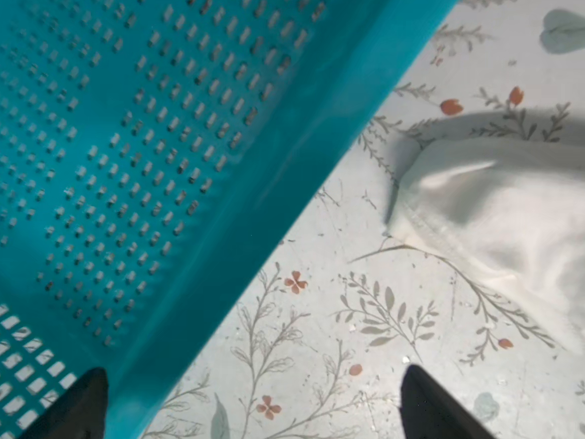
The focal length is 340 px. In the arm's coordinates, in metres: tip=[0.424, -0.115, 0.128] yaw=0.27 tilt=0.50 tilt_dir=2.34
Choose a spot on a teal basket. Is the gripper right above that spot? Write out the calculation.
Teal basket: pixel (83, 101)
Where the gripper would land: (293, 282)
Offset right in the picture ≈ -0.131 m
Offset up in the picture ≈ 0.101 m
Picture right, in the arm's axes = (cos(yaw), sin(yaw)) = (cos(0.27), sin(0.27)) = (0.964, 0.267)
Picture up, in the arm's axes = (-sin(yaw), cos(yaw)) = (-0.267, 0.964)
Move = offset right × picture right + offset up × picture up = -0.131 × (0.964, 0.267) + 0.101 × (-0.267, 0.964) = (-0.153, 0.062) m
Target = tip + move = (0.424, -0.115) + (-0.153, 0.062) = (0.271, -0.053) m
Distance to move = √((-0.153)² + 0.062²) = 0.165 m
Lined up (within 0.02 m)? 0.165 ≥ 0.02, so no
